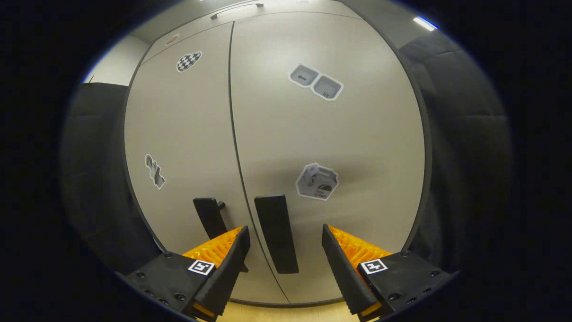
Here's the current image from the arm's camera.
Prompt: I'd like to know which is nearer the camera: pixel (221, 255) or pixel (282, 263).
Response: Pixel (221, 255)

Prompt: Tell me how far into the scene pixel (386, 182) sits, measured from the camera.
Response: About 16.9 centimetres

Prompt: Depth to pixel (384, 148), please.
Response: About 16.3 centimetres

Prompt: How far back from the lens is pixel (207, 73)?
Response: About 15.6 centimetres

